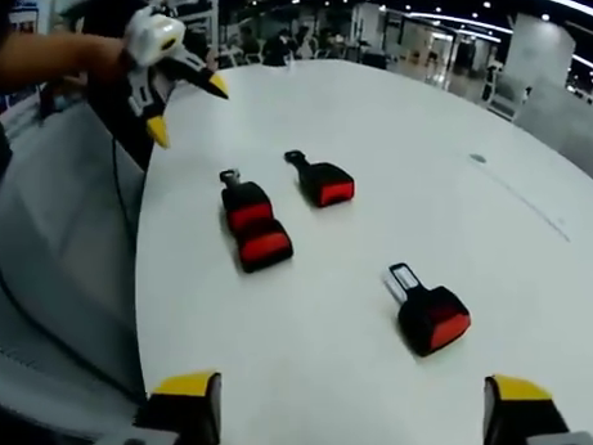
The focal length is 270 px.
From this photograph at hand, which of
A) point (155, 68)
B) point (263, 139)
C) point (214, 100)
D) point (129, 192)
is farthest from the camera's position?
point (214, 100)

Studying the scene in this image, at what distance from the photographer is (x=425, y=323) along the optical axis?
17.4 cm

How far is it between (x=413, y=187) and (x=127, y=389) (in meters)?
0.413

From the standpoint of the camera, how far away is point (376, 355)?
18.3 cm

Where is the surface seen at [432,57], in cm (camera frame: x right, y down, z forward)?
(246.6, -339.5, 416.5)

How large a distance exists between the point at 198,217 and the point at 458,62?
5799mm

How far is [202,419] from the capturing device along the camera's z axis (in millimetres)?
72

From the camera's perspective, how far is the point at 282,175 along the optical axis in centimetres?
38.5

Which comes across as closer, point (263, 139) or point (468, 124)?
point (263, 139)

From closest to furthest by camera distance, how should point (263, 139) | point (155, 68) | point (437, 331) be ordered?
point (437, 331)
point (155, 68)
point (263, 139)

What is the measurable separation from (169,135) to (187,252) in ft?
1.368

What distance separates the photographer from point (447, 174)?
395 mm

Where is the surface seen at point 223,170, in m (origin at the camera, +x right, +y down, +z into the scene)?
(-0.114, -0.081, 0.406)

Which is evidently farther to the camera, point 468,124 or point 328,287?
point 468,124

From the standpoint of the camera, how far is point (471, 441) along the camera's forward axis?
0.116 metres

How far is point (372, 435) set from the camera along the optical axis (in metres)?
0.136

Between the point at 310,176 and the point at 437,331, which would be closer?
the point at 437,331

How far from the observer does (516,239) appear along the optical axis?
276 millimetres

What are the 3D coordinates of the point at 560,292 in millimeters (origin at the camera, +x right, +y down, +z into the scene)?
(315, 74, 204)

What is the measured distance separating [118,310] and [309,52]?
5619mm

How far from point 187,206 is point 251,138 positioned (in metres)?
0.218

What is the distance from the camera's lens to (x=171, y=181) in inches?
15.54

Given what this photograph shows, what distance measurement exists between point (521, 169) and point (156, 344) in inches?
28.01
